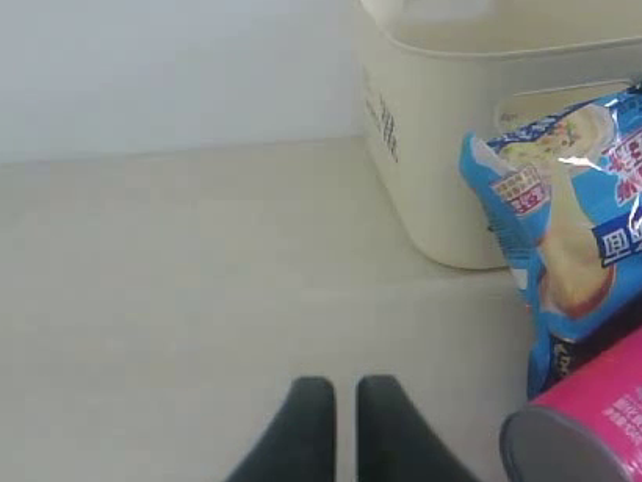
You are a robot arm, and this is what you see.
Taking 10 in as the threshold, is the spot at pixel (133, 290) beyond it from the camera? Reply YES or NO.
YES
How much extra distance from the camera does the spot at pixel (450, 43) have compared with the spot at pixel (201, 330)?
I'd say 7.3 in.
What's the camera's distance to the spot at pixel (277, 368)?
About 16.4 in from the camera.
Please give distance of the spot at pixel (55, 266) from the spot at pixel (353, 423).
Estimated: 18.0 in.
Along the viewing direction, how far away is the spot at pixel (282, 324)?
The camera is 17.8 in from the spot at pixel (282, 324).
